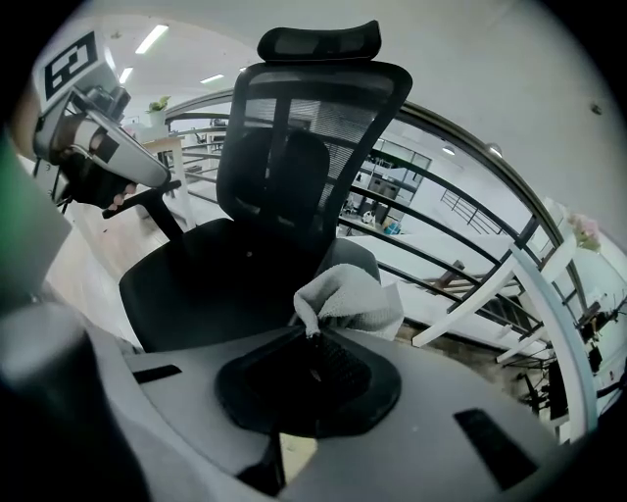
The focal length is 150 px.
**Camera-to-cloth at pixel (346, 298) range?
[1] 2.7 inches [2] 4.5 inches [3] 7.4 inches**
[2] 4.5 inches

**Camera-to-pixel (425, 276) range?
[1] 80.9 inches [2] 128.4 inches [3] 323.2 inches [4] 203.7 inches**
[1] 80.9 inches

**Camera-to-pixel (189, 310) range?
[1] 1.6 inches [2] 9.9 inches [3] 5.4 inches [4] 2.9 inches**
[2] 9.9 inches

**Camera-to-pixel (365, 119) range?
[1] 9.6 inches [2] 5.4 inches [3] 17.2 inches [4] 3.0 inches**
[1] 9.6 inches

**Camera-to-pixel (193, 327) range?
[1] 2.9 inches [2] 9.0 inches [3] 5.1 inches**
[2] 9.0 inches

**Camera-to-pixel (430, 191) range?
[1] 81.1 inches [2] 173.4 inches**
[2] 173.4 inches

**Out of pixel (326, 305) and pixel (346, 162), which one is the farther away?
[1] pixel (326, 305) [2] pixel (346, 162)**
[2] pixel (346, 162)

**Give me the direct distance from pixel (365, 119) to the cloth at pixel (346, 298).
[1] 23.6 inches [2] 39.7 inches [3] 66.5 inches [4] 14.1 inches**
[4] 14.1 inches

